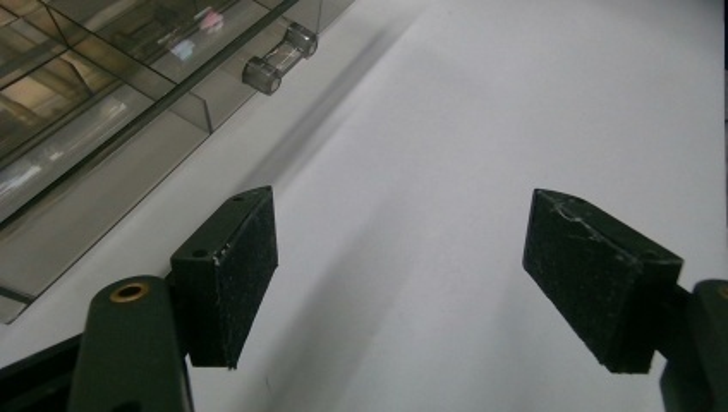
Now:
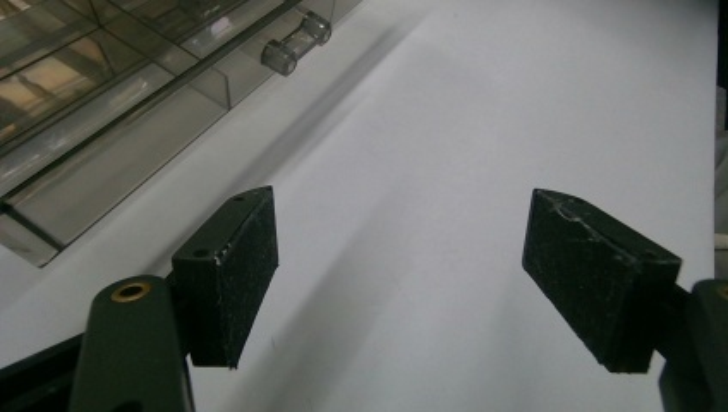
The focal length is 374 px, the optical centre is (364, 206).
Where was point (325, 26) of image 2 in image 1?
[310, 38]
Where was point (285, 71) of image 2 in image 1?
[269, 90]
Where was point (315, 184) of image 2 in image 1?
[307, 204]
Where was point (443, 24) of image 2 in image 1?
[437, 24]
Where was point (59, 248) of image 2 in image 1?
[28, 301]
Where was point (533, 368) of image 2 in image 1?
[543, 393]
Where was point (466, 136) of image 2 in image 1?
[464, 143]
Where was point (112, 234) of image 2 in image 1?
[94, 269]
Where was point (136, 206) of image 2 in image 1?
[119, 237]
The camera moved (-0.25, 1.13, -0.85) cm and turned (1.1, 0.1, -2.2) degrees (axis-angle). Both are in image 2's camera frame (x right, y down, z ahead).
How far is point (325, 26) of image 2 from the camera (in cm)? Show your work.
In image 1: (310, 38)
Lens distortion: small
With the camera's turn undone = (310, 38) rotated by (-1.1, -0.1, 2.2) degrees = (316, 45)
Shift in y = 45 − 26 = 19 px
Pixels from centre = 45 − 206 = -161 px
Depth = (focal length × move down − pixels from centre × move ahead) / shift = (374 × 1.13 − (-161) × (-0.85)) / 19 = (422.62 − 136.85) / 19 = 285.77 / 19 = 15.0 cm
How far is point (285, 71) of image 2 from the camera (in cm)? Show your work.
In image 1: (269, 90)
Lens distortion: small
With the camera's turn undone = (269, 90) rotated by (-1.1, -0.1, 2.2) degrees = (273, 94)
Shift in y = 94 − 71 = 23 px
Pixels from centre = 94 − 206 = -112 px
Depth = (focal length × move down − pixels from centre × move ahead) / shift = (374 × 1.13 − (-112) × (-0.85)) / 23 = (422.62 − 95.2) / 23 = 327.42 / 23 = 14.2 cm
